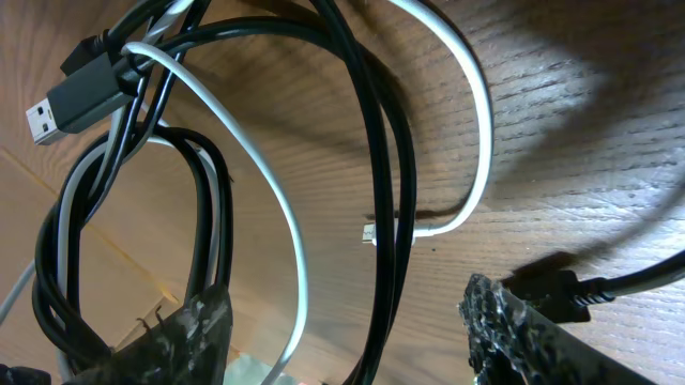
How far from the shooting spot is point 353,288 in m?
0.191

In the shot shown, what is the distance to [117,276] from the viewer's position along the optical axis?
0.622 metres

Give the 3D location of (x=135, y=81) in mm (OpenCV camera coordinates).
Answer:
(-65, -35, 109)

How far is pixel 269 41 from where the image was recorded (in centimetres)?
10.4

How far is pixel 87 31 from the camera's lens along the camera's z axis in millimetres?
158

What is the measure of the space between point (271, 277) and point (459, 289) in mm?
153

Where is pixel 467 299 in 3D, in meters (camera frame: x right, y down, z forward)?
(0.033, 0.028, 0.089)

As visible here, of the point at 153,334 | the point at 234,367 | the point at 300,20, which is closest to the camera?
the point at 153,334

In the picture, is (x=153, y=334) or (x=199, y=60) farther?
(x=199, y=60)

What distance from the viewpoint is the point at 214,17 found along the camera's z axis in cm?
11.0

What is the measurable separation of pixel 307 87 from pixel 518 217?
0.074m

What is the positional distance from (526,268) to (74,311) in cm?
15.5

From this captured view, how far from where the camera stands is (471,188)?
0.101m

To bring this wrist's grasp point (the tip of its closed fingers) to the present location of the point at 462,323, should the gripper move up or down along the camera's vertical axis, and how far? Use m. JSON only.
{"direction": "down", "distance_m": 0.024}

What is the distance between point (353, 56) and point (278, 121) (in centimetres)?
5.2

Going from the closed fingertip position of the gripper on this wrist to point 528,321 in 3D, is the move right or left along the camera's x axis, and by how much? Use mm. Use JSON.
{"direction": "right", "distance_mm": 37}

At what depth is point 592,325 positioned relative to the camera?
0.112 m

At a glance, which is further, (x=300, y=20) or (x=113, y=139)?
(x=113, y=139)

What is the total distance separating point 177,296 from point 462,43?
0.656m

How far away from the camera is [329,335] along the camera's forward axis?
0.275 m

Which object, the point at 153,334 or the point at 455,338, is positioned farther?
the point at 455,338

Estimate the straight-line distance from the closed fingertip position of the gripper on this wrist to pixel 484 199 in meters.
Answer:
0.054

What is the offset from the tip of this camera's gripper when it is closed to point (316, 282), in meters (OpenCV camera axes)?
(-0.014, 0.022, 0.119)

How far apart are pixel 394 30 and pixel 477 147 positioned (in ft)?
0.119

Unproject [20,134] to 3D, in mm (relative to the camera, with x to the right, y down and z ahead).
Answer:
(-369, -66, 398)

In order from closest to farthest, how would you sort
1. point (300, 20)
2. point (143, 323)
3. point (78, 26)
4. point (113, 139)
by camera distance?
point (300, 20) < point (113, 139) < point (78, 26) < point (143, 323)

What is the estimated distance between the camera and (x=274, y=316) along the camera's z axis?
0.326m
